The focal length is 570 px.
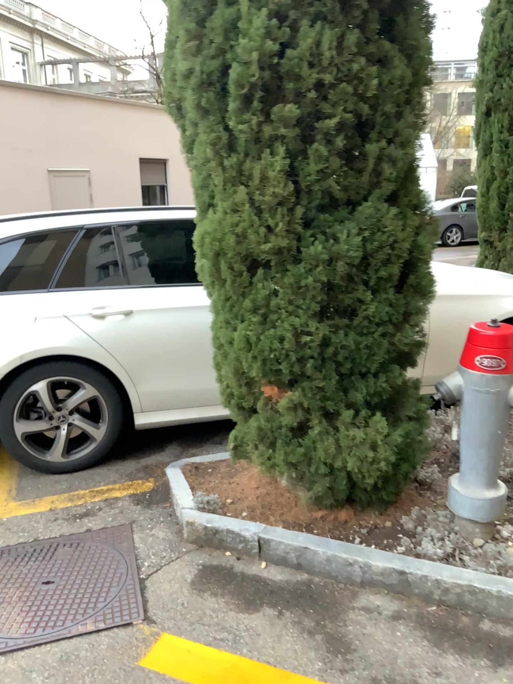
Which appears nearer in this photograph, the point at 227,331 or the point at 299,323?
the point at 299,323

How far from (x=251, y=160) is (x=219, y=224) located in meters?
0.26

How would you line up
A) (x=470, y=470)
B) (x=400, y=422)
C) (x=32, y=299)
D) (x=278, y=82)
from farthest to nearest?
(x=32, y=299) → (x=400, y=422) → (x=470, y=470) → (x=278, y=82)

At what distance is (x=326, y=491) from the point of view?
243 centimetres

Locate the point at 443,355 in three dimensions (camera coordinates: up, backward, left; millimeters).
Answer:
(-132, -3602, -1187)

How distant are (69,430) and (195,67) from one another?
2.09 metres

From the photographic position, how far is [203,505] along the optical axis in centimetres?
261

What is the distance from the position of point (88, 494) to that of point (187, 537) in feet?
2.39

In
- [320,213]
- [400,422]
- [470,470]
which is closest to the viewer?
[320,213]

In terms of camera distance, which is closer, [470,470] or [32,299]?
[470,470]

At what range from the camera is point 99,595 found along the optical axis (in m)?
2.13

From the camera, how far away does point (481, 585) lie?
193 cm

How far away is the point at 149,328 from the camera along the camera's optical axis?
125 inches

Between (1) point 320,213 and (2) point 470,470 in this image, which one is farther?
(2) point 470,470

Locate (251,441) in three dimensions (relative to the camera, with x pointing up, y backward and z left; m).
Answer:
(-0.45, -2.42, 0.02)

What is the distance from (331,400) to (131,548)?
1068 mm

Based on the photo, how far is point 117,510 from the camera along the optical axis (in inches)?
109

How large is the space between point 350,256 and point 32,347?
1.85 meters

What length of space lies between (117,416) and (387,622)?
189cm

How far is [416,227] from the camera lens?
2.23m

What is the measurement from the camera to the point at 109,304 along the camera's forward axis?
10.3 ft

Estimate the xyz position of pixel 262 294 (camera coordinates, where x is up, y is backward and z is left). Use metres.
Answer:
(0.15, -2.10, -0.02)

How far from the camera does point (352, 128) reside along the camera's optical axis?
2020mm
